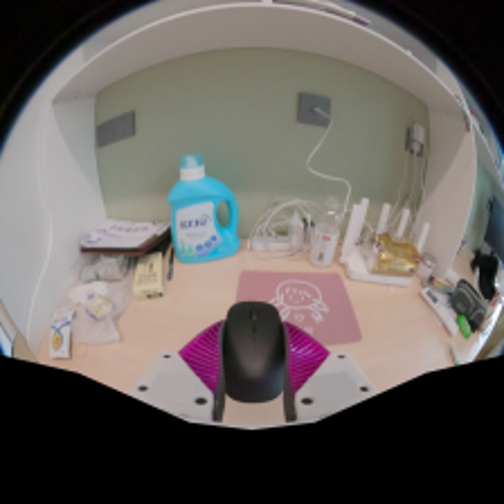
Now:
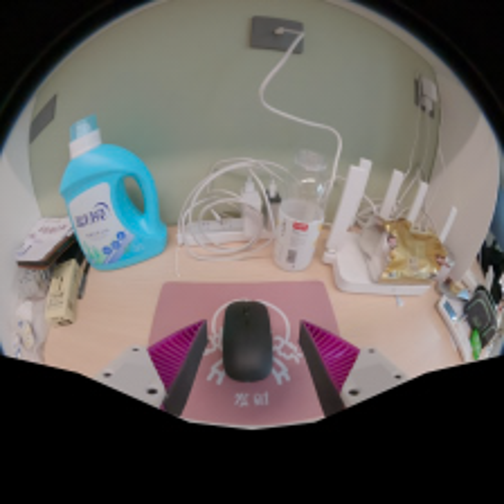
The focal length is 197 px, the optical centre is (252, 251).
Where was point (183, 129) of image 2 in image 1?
[255, 175]
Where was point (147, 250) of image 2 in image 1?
[227, 251]
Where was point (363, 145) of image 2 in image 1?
[365, 187]
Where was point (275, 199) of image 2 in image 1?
[311, 224]
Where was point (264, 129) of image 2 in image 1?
[304, 179]
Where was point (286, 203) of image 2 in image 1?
[318, 226]
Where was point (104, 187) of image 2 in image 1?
[210, 205]
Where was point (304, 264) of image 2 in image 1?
[328, 262]
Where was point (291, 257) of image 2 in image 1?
[320, 257]
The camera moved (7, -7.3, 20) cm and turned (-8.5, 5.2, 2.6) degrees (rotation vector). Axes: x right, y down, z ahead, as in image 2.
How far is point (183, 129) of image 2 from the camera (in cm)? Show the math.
In image 1: (255, 175)
Lens distortion: too large to triangulate
Depth by eye ≈ 27.6 cm
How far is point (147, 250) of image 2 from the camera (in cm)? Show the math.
In image 1: (227, 251)
Lens distortion: too large to triangulate
Depth by eye ≈ 31.5 cm
